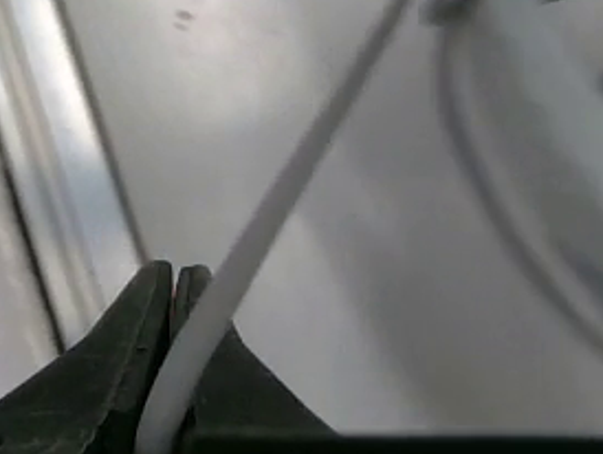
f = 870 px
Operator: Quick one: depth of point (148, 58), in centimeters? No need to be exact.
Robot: 34
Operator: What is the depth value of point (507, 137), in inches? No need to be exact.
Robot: 7
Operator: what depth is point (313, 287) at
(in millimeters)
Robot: 338
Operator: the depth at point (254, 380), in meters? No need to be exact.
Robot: 0.09
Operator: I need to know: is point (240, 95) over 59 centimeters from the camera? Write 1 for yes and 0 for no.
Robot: 0
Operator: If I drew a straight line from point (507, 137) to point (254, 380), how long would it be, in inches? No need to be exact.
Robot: 4
